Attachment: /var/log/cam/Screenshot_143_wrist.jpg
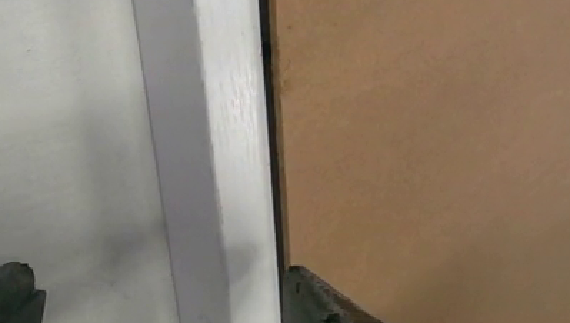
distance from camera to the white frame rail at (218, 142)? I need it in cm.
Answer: Approx. 14.6 cm.
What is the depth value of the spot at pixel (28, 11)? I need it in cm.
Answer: Approx. 13.1 cm.
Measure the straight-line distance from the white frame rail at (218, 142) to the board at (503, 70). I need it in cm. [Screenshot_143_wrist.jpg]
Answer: Approx. 12.1 cm.
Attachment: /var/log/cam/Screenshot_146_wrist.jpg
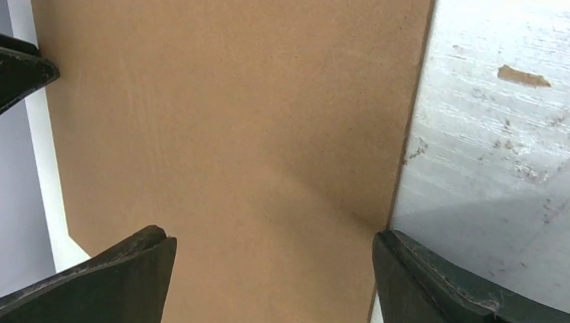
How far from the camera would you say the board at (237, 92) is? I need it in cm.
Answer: Approx. 18.3 cm.
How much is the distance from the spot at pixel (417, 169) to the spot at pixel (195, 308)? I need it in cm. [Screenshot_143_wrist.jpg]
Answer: Approx. 8.1 cm.
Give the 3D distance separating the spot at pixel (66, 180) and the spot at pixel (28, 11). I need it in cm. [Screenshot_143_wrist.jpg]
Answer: Approx. 4.0 cm.
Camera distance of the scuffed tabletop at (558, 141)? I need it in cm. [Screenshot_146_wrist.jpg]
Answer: Approx. 10.8 cm.
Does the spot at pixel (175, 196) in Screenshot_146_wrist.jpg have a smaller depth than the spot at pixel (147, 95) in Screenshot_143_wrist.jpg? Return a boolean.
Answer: False
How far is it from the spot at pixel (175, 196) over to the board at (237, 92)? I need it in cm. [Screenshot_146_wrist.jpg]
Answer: Approx. 8.5 cm.
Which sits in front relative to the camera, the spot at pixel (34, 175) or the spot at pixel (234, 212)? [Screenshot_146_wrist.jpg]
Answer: The spot at pixel (234, 212).
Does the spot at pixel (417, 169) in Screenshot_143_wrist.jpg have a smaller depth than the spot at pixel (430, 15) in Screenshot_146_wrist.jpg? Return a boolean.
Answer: False
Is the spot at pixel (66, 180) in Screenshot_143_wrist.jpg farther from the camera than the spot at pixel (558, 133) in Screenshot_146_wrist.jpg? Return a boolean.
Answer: True
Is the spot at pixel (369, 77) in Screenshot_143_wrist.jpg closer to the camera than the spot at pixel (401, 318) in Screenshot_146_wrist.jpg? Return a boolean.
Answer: False
